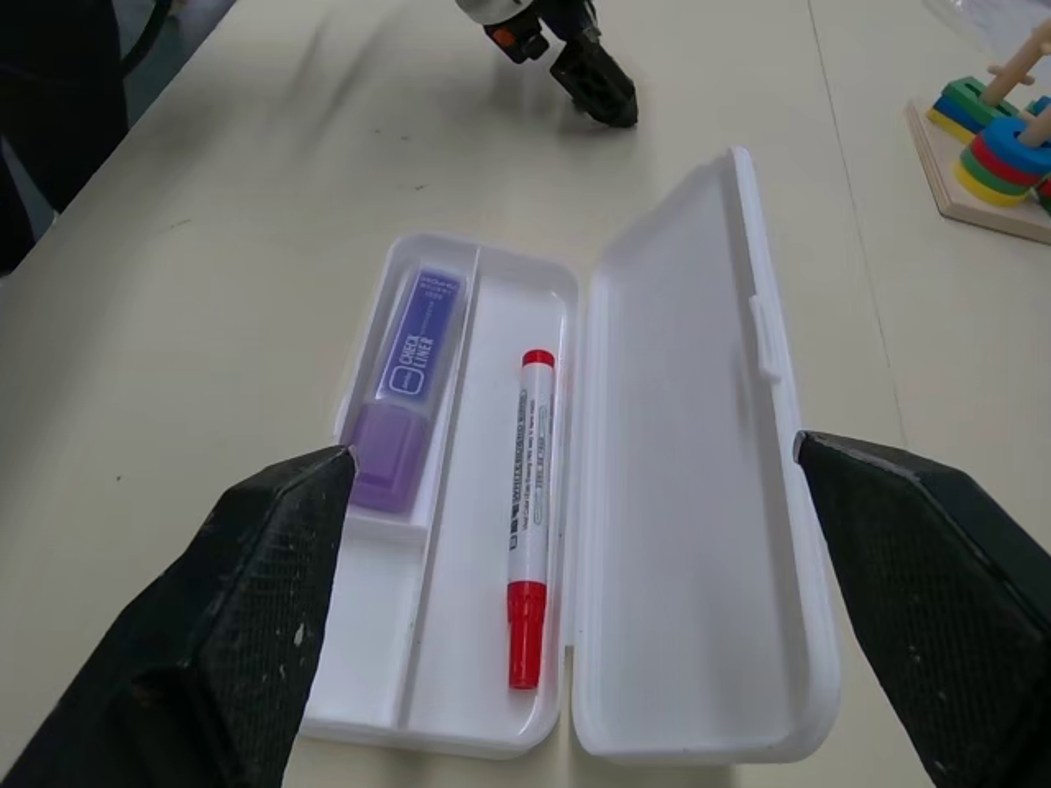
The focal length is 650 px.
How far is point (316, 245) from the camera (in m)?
0.283
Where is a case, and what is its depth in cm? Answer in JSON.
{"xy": [687, 586], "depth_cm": 17.4}
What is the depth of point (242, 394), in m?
0.238
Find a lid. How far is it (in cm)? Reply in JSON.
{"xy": [710, 660], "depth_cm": 15.7}
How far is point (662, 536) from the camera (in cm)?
19.1
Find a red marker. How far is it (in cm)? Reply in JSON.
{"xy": [527, 581], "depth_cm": 21.3}
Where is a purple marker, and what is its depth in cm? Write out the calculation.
Position in the image: (396, 417)
Edge pixels: (377, 382), (440, 399)
Size in pixels = √((440 − 377)² + (399 − 382)²) = 65 px
Actual size ≈ 2.4 cm
Depth = focal length × actual size / size in pixels = 650 × 2.4 / 65 = 24.0 cm
